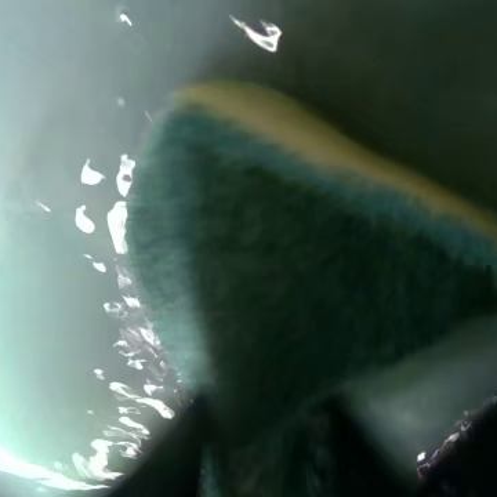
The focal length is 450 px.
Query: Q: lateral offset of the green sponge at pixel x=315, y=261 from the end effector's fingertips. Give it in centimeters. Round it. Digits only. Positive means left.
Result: -1
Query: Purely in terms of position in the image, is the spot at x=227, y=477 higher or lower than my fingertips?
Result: lower
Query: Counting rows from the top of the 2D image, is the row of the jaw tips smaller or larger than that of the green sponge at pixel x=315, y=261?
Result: larger
